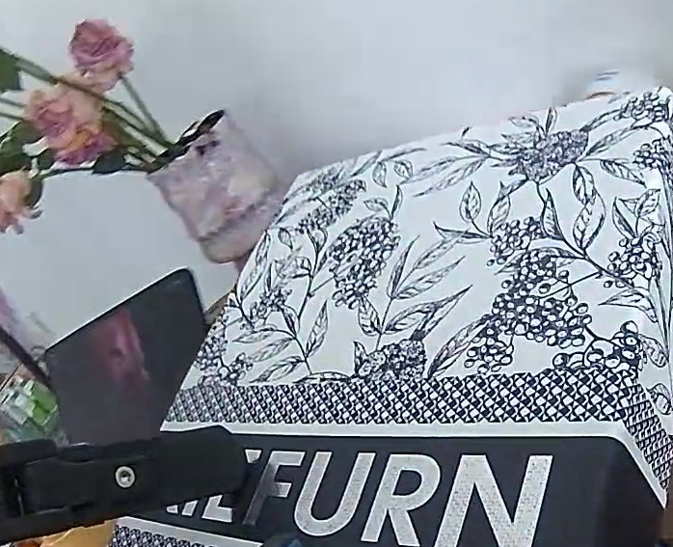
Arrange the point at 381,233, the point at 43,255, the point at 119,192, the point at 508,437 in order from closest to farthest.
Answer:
the point at 508,437
the point at 381,233
the point at 119,192
the point at 43,255

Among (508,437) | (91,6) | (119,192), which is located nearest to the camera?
(508,437)

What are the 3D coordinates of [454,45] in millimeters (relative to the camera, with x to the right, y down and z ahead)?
(107, -224, 671)

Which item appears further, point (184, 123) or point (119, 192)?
point (119, 192)

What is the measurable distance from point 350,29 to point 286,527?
0.647 metres

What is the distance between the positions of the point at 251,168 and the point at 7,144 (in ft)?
0.997

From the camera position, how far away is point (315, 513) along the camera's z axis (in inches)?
5.81

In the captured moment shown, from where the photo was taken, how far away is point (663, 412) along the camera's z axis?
0.432 ft

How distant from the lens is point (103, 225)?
129.5 cm

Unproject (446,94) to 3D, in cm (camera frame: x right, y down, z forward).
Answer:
(10.8, -18.5, 71.6)

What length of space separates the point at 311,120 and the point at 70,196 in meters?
0.644

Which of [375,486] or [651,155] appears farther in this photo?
[651,155]

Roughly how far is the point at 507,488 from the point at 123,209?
1180 millimetres

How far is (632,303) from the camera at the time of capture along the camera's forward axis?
140mm

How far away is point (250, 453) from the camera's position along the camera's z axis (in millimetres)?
171

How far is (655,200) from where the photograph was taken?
0.156 metres

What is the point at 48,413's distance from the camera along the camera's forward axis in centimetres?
192.4

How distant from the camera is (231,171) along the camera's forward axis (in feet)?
2.664

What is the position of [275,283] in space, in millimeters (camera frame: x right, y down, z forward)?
(-18, 3, 216)

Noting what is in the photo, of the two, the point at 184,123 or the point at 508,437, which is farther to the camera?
the point at 184,123

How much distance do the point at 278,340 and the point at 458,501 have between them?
8.1cm

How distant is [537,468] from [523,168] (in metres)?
0.089

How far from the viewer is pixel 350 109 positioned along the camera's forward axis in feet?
2.599
